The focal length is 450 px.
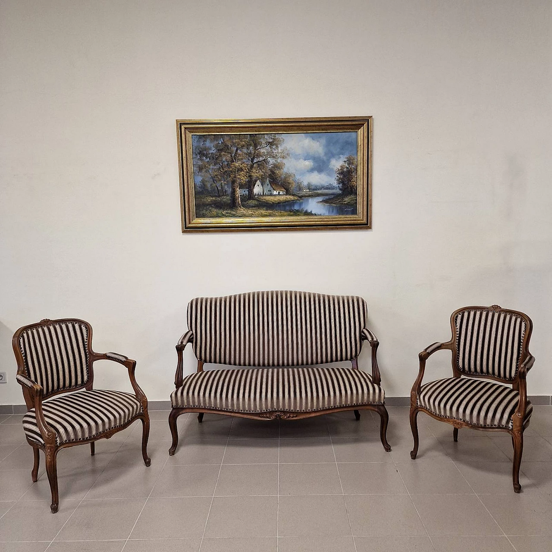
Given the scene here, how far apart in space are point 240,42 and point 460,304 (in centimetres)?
300

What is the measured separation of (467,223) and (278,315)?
6.12 feet

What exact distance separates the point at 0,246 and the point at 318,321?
9.48 feet

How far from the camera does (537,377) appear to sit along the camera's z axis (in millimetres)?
4133

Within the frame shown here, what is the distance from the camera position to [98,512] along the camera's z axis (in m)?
2.62

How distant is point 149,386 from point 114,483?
130 centimetres

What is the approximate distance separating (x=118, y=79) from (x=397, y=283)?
3.02 meters

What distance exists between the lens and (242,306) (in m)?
3.83

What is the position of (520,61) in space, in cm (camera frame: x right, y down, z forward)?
(208, -183, 383)

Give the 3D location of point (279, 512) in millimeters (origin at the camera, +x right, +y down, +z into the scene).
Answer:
(19, 1367, 2594)

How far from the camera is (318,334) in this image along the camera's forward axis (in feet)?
12.4

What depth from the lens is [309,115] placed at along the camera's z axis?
3.91 meters

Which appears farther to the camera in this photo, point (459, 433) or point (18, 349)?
point (459, 433)

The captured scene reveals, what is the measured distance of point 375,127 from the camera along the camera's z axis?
12.8 feet

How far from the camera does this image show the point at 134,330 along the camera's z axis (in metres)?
4.11

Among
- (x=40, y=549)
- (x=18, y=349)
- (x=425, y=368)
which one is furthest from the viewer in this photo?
(x=425, y=368)

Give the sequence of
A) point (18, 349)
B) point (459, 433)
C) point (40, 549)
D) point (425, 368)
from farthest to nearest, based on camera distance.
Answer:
1. point (425, 368)
2. point (459, 433)
3. point (18, 349)
4. point (40, 549)

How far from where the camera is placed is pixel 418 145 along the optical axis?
391 centimetres

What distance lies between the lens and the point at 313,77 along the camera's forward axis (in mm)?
3863

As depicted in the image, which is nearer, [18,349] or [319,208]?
[18,349]

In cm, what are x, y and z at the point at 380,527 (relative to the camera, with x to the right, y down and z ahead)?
(57, 137, 245)

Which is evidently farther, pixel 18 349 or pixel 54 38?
pixel 54 38

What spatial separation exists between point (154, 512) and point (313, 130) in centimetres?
312
